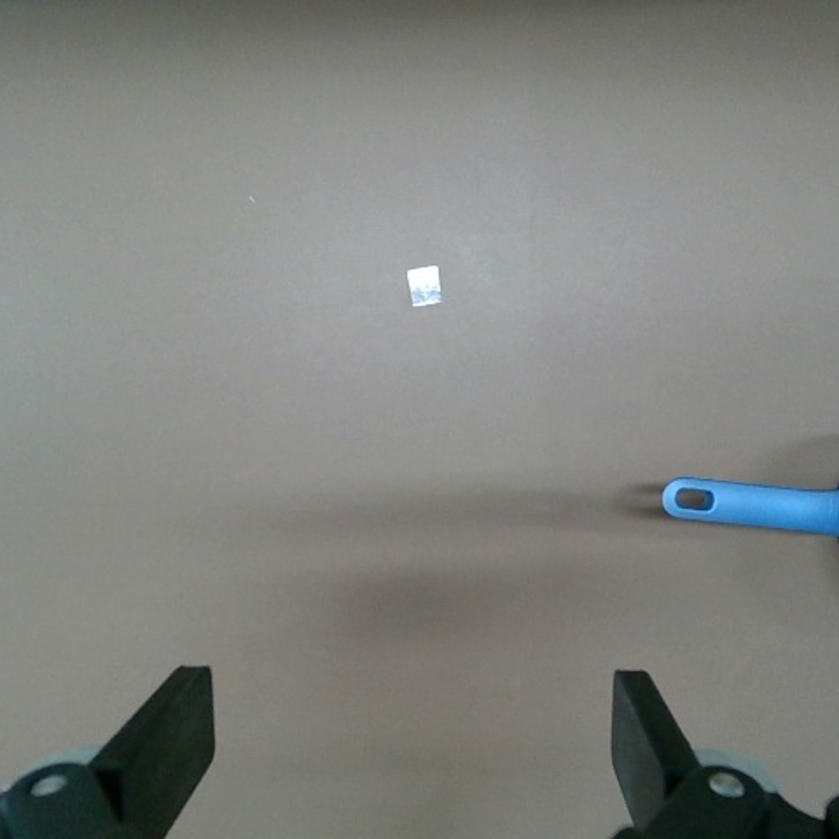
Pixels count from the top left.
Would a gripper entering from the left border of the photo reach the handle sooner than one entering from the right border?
No
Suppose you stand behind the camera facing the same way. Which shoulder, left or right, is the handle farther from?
Left
